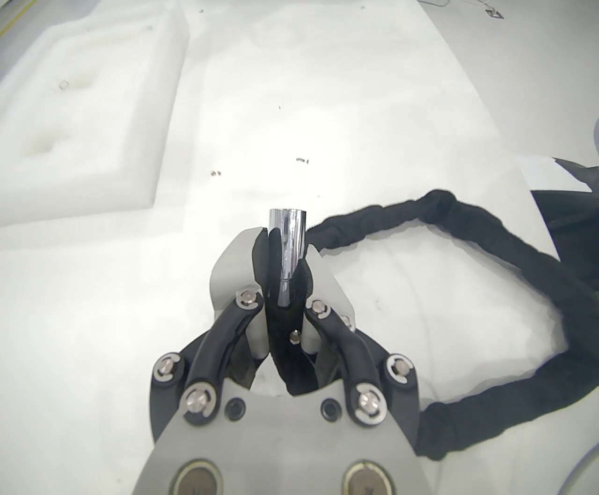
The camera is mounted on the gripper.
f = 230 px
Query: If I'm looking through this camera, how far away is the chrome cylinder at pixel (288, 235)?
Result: Roughly 10.8 cm.
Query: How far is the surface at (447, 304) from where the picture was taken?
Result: Roughly 15.1 cm.
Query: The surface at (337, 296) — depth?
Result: Roughly 9.5 cm.
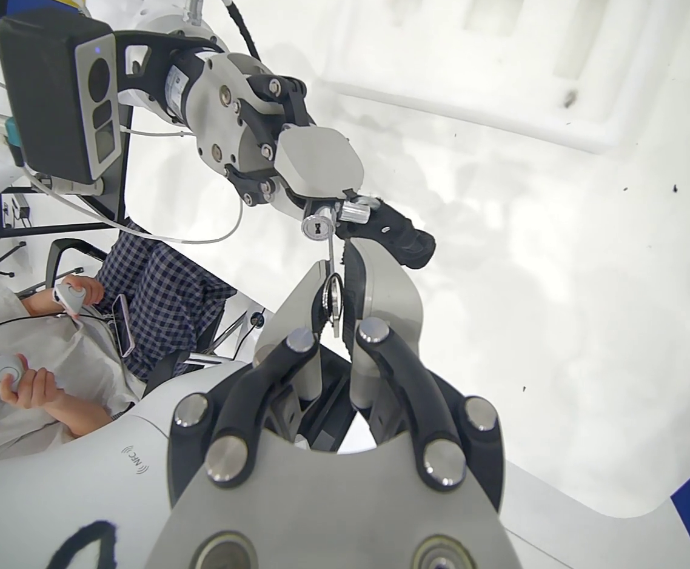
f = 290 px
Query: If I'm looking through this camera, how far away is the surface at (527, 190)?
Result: Roughly 30.0 cm.
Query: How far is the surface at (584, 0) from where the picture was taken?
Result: Roughly 21.2 cm.
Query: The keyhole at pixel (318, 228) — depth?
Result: Roughly 15.9 cm.
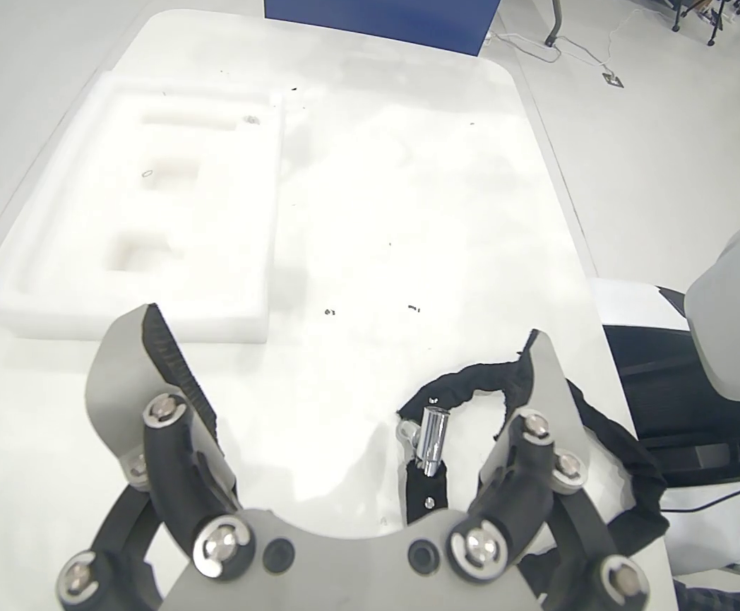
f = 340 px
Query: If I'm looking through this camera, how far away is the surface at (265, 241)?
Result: Roughly 28.8 cm.
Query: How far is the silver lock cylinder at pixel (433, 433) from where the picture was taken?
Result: Roughly 23.2 cm.
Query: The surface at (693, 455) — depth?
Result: Roughly 60.8 cm.
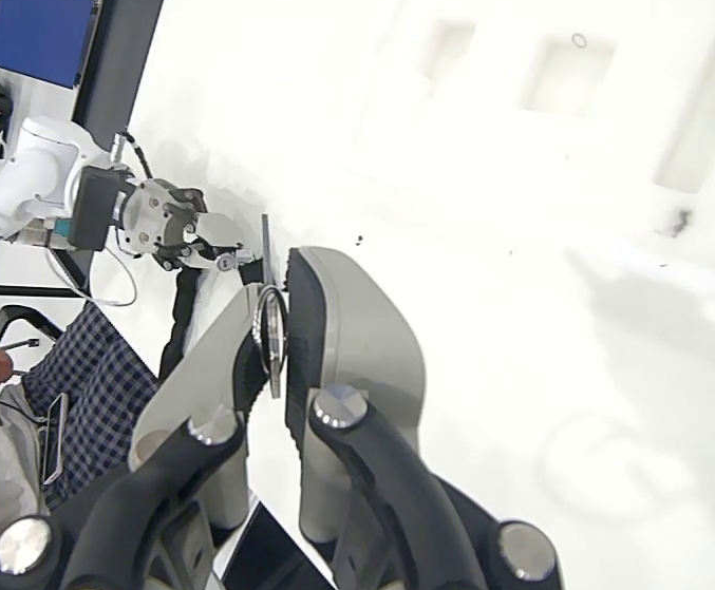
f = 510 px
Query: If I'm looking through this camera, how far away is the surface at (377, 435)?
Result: Roughly 7.9 cm.
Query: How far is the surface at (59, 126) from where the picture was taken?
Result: Roughly 49.0 cm.
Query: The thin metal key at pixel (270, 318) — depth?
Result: Roughly 11.2 cm.
